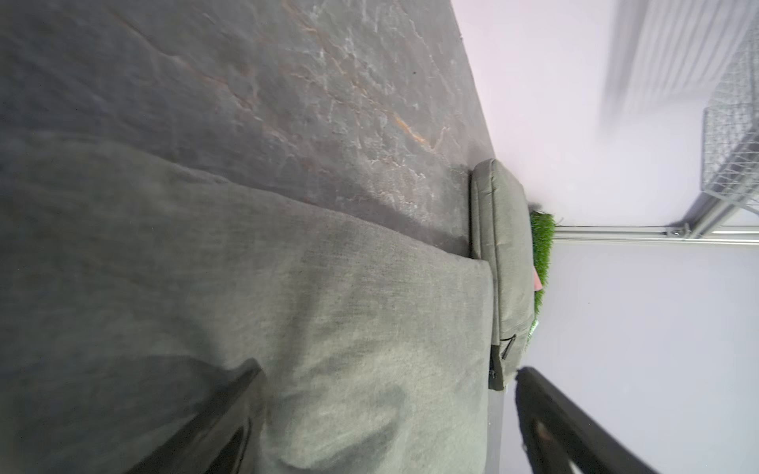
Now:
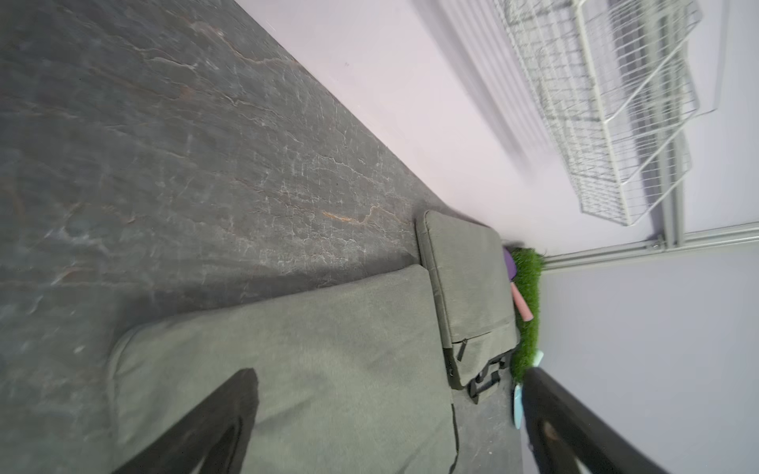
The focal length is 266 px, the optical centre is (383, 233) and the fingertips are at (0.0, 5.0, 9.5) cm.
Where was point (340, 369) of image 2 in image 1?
[427, 385]
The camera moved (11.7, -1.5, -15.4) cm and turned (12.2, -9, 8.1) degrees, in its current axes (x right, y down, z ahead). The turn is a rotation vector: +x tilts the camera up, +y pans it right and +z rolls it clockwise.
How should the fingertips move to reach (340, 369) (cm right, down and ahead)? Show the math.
Match in image 1: (427, 385)
Lens distortion: small
With the camera's turn undone = (427, 385) rotated by (-12.2, 9, -8.1) degrees = (514, 470)
Disparity in x = 514 - 340 = 174 px
Pixels from centre = 514 - 383 = 131 px
Depth = (focal length * move right - pixels from centre * move ahead) / disparity = (266 * 11.7 - 131 * (-15.4)) / 174 = (3112.2 - (-2017.4)) / 174 = 5129.6 / 174 = 29.5 cm
Right of the camera ~ -4.7 cm
Down from the camera ~ 14.1 cm
Offset = (right, down, depth) - fingertips = (-4.7, 14.1, 29.5) - (0.0, 5.0, 9.5) = (-4.7, 9.1, 20.0) cm
Between the fingers? no
